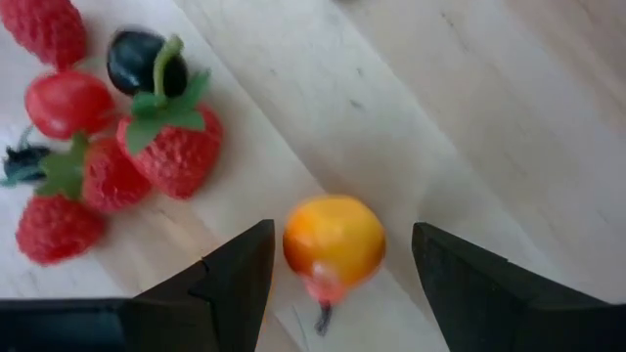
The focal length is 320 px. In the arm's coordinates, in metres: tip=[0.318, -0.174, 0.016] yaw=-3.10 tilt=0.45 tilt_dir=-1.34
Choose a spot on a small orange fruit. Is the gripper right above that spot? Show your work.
Small orange fruit: pixel (334, 241)
Going straight down, the gripper lands at: (345, 234)
Error right in the image ~ -0.003 m
Error up in the image ~ 0.000 m
Image right, in the arm's axes = (cos(yaw), sin(yaw)) = (cos(-3.10), sin(-3.10)) = (-0.999, -0.042)
Image up, in the arm's axes = (-sin(yaw), cos(yaw)) = (0.042, -0.999)
Move = error right * image right + error up * image up = -0.003 * (-0.999, -0.042) + 0.000 * (0.042, -0.999) = (0.003, 0.000) m
New position = tip + move = (0.318, -0.174) + (0.003, 0.000) = (0.321, -0.174) m
Length of the move = sqrt(0.003**2 + 0.000**2) = 0.003 m
Lined up (within 0.02 m)? 0.003 < 0.02, so yes
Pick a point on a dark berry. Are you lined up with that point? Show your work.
Dark berry: pixel (140, 60)
Going straight down, the gripper lands at: (345, 234)
Error right in the image ~ -0.065 m
Error up in the image ~ 0.058 m
Image right, in the arm's axes = (cos(yaw), sin(yaw)) = (cos(-3.10), sin(-3.10)) = (-0.999, -0.042)
Image up, in the arm's axes = (-sin(yaw), cos(yaw)) = (0.042, -0.999)
Move = error right * image right + error up * image up = -0.065 * (-0.999, -0.042) + 0.058 * (0.042, -0.999) = (0.067, -0.055) m
New position = tip + move = (0.318, -0.174) + (0.067, -0.055) = (0.385, -0.229) m
Length of the move = sqrt(0.067**2 + (-0.055)**2) = 0.087 m
Lined up (within 0.02 m)? 0.087 >= 0.02, so no
